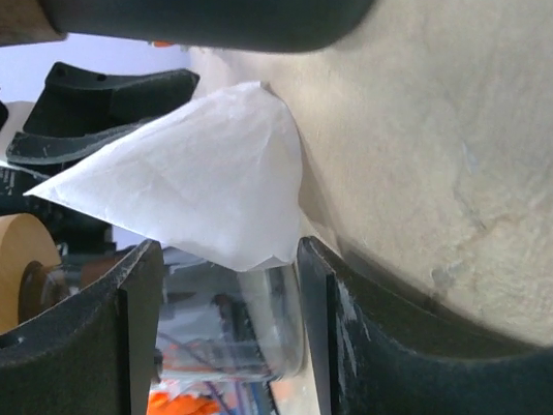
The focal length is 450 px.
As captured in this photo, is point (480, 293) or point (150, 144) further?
point (150, 144)

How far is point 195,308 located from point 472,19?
0.578 ft

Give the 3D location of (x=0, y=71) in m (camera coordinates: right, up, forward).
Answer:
(-0.422, 0.208, 0.650)

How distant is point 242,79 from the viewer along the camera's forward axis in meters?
0.26

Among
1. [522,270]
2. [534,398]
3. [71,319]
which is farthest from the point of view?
[71,319]

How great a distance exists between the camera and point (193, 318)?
0.21 metres

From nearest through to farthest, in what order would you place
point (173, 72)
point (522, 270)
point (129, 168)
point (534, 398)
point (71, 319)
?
point (534, 398) → point (522, 270) → point (71, 319) → point (129, 168) → point (173, 72)

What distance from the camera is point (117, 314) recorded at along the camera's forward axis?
9.7cm

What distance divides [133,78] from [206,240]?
19.3 centimetres

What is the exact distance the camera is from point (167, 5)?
100 mm

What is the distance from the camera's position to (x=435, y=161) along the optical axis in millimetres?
81

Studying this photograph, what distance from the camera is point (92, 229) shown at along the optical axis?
37.3cm

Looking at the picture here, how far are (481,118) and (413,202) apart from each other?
2.7 cm

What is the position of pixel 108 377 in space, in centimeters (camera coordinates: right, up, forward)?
(-3.0, -3.0, 7.6)

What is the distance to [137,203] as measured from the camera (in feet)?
0.49

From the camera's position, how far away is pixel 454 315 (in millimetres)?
84

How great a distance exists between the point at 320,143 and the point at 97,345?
88 millimetres

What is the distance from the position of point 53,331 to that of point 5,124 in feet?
0.91

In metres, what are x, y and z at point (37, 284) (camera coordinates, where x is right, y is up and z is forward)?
(-0.118, -0.038, 0.210)

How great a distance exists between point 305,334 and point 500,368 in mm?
183

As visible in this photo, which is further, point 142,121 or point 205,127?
point 142,121

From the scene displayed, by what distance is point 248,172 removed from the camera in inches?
6.18

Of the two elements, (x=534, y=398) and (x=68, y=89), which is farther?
(x=68, y=89)
